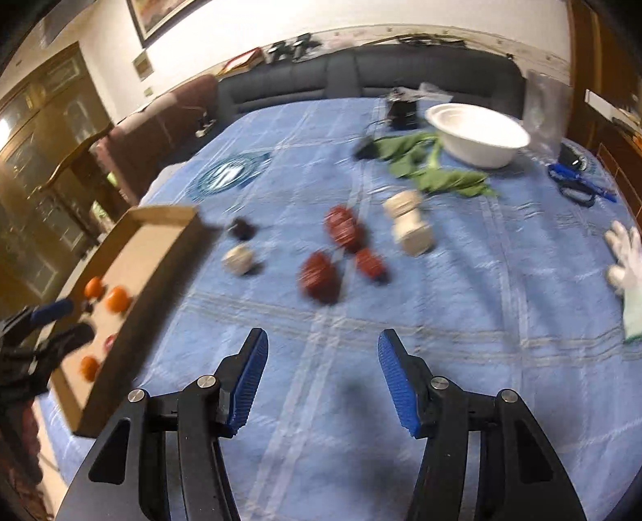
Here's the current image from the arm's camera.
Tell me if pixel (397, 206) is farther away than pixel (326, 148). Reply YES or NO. NO
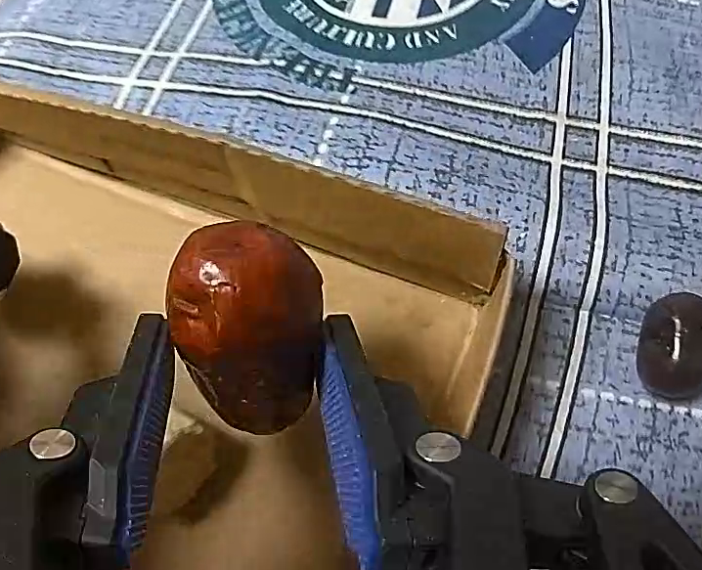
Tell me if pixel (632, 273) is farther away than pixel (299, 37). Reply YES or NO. NO
